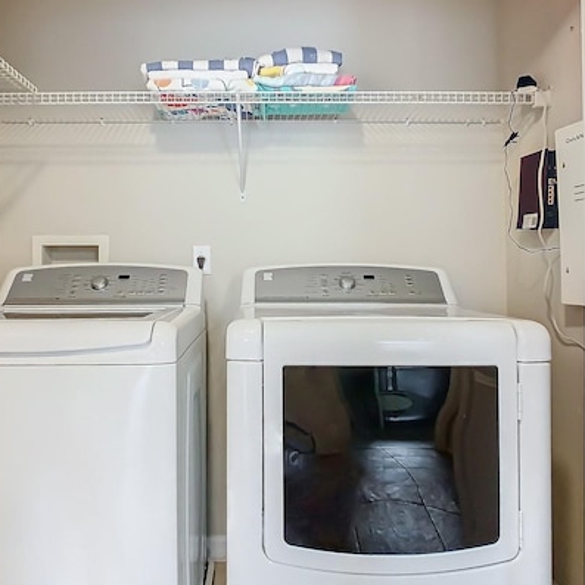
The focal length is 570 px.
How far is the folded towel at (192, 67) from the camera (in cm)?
169.9
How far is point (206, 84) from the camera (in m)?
1.698
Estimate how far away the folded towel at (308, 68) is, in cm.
166.9
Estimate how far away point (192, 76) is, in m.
1.695
